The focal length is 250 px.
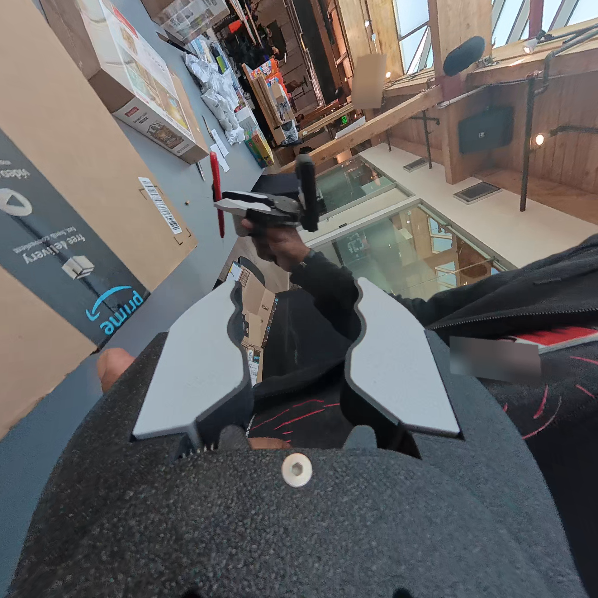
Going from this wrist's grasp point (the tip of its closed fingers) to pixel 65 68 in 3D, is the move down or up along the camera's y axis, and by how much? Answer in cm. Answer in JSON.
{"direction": "up", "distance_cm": 23.6}

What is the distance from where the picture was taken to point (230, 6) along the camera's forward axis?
4.300 metres

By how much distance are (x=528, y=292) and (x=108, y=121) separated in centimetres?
54.9

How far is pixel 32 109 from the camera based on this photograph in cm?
21.1

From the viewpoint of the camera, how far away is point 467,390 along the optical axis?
70 mm

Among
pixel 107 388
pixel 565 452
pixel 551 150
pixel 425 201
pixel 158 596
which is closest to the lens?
pixel 158 596

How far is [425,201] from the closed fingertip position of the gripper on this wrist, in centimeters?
451.2

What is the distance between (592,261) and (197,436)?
43.9 centimetres

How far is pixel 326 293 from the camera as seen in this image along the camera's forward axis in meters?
0.474

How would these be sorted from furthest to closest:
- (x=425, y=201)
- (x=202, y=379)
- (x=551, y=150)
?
1. (x=425, y=201)
2. (x=551, y=150)
3. (x=202, y=379)

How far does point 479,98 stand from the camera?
328.0 cm

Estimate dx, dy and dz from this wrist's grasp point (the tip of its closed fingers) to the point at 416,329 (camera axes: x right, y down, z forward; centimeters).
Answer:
(4.3, 2.1, -5.3)

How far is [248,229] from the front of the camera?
1.442ft

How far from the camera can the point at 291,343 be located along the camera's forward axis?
1202mm

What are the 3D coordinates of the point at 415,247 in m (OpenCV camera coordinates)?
(1.810, -0.809, 3.915)

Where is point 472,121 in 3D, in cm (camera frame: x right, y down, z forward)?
(229.7, -234.7, 332.5)

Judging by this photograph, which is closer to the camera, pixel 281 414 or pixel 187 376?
pixel 187 376

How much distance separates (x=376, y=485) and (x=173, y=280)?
530mm

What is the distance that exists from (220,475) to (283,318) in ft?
4.022

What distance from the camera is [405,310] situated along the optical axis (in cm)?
10.2

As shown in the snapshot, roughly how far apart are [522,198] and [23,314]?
3.822 metres

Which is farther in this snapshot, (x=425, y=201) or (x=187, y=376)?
(x=425, y=201)

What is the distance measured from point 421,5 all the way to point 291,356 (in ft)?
23.954

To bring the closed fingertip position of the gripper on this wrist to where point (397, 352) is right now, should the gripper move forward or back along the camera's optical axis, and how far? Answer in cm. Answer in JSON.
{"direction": "back", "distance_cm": 6.2}

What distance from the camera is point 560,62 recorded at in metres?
2.060

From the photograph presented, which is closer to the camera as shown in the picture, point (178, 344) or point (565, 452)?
point (178, 344)

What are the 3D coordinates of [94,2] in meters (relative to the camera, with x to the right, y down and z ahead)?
(-0.381, -0.553, 0.467)
